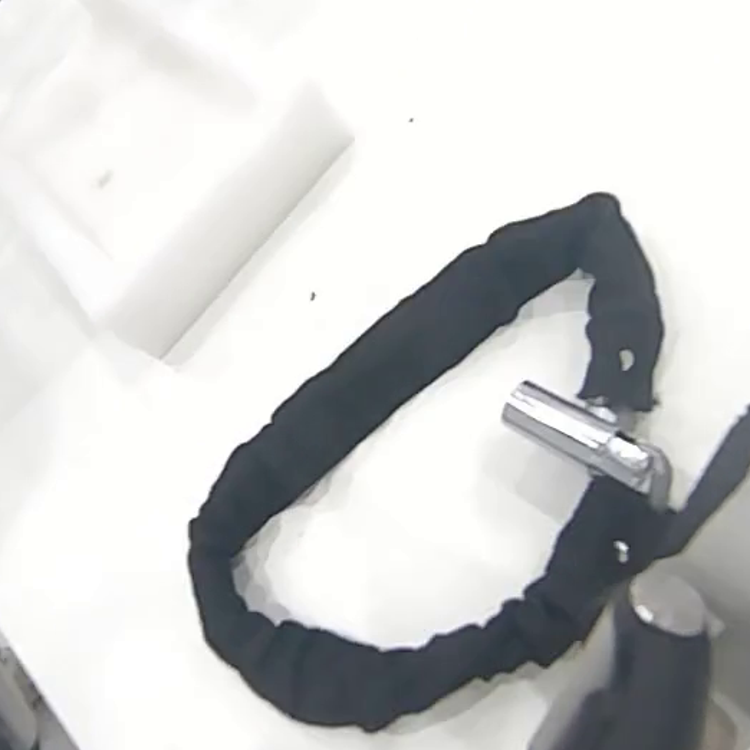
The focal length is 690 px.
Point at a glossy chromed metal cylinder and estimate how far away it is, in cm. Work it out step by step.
Pixel: (578, 433)
Endpoints: (512, 390), (672, 483)
Size in pixels = sqrt((672 - 512)**2 + (483 - 390)**2) = 185 px
True size ~ 5.7 cm
Depth = focal length * true size / size in pixels = 690 * 5.7 / 185 = 21.3 cm
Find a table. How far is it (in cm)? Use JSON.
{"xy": [668, 49], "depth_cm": 28.7}
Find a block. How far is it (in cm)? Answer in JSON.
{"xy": [224, 176], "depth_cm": 32.7}
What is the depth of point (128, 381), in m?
0.38
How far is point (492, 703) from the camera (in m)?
0.24
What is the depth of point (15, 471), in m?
0.40
